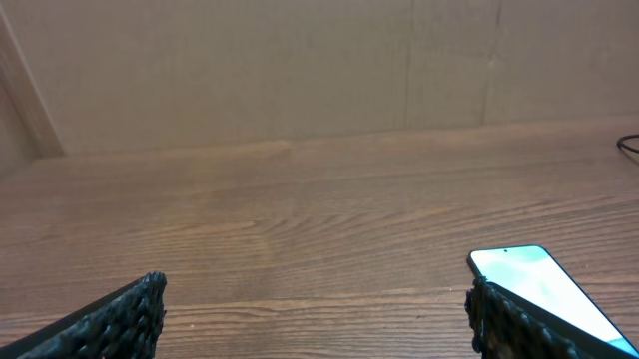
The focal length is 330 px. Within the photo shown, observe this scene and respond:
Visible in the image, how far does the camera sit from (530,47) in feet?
1.81

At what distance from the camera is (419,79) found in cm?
57.4

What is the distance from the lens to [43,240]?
0.41 meters

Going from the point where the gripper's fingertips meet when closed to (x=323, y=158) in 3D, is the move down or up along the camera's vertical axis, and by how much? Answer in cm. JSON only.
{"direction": "up", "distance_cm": 7.1}

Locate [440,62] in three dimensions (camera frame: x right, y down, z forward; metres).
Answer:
(0.210, -0.206, 0.561)

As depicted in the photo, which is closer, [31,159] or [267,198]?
[267,198]

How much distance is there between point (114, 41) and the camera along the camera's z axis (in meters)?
0.54

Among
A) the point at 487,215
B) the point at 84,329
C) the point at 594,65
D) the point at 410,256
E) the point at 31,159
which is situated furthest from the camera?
the point at 31,159

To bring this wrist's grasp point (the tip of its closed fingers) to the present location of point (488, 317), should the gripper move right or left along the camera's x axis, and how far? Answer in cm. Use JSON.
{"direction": "right", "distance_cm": 4.6}

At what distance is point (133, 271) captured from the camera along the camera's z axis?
0.34 meters

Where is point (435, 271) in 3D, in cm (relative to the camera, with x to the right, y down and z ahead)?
(11.2, 8.8, 31.3)

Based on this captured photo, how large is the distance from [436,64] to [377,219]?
1.088 ft

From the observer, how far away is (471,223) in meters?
0.37

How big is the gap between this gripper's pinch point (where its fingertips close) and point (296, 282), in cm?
23.0

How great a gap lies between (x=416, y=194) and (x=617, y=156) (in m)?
0.32

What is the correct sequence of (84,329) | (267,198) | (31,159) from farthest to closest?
(31,159), (267,198), (84,329)

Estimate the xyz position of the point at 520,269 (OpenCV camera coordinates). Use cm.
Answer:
(18.4, 8.2, 29.6)

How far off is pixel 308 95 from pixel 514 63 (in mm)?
367

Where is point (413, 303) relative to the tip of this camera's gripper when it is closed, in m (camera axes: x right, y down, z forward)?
(0.083, 0.075, 0.189)

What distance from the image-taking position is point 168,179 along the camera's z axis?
516 mm

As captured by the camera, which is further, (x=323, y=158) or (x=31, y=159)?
(x=31, y=159)

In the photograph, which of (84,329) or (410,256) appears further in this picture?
(410,256)

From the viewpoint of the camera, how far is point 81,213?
45.1cm

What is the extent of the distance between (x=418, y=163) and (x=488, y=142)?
0.472 ft

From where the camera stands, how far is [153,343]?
9.1cm

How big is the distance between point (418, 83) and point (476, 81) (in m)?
0.10

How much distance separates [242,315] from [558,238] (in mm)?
330
